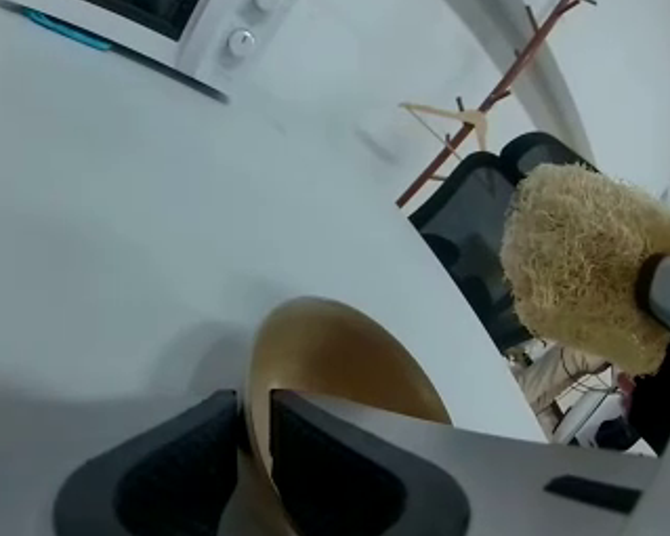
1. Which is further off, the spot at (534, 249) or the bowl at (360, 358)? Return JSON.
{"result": "bowl at (360, 358)"}
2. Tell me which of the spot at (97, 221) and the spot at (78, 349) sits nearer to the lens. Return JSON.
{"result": "spot at (78, 349)"}
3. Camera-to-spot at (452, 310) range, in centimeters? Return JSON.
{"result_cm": 45.3}
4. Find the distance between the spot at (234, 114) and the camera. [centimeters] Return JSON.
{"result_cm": 43.9}
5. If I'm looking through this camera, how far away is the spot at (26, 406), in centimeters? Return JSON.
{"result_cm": 7.7}
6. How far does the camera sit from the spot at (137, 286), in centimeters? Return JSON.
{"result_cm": 14.6}
